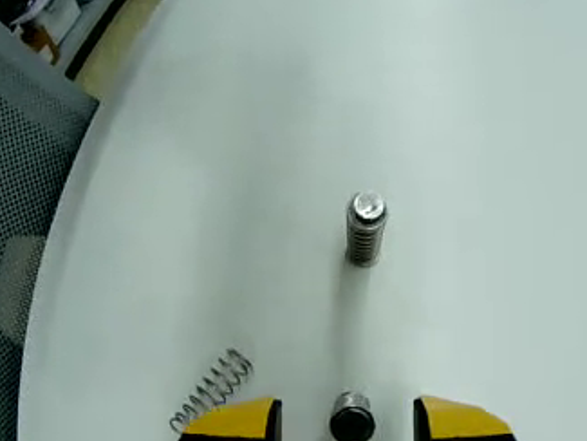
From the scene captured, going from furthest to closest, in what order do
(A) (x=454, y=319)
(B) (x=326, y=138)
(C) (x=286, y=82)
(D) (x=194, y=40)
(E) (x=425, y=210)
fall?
(D) (x=194, y=40) > (C) (x=286, y=82) > (B) (x=326, y=138) > (E) (x=425, y=210) > (A) (x=454, y=319)

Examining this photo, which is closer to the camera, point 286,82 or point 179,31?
point 286,82

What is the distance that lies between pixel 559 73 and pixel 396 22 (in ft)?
0.442

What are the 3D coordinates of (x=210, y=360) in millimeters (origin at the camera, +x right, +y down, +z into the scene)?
(-44, 71, 185)

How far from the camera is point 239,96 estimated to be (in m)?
0.246

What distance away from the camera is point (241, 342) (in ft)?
0.611

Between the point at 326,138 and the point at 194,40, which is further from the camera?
the point at 194,40

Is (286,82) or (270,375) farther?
(286,82)

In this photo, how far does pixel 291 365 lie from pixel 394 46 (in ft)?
0.729

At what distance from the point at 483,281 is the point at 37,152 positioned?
0.317 meters

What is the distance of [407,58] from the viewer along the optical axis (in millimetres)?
242

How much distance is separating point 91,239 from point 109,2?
5.835ft

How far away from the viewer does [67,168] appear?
268mm

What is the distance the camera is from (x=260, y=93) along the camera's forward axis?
0.803 feet

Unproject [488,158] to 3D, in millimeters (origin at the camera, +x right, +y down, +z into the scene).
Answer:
(116, -38, 206)

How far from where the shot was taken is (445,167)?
0.679 ft

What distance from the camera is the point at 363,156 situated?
8.51 inches

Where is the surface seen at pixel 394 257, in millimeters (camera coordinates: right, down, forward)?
(52, 19, 192)

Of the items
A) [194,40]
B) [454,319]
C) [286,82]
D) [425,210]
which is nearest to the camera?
[454,319]

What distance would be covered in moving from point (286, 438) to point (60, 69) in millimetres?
1666

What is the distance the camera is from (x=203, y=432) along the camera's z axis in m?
0.086

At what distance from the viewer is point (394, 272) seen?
0.189m

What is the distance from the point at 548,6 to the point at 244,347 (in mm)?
380
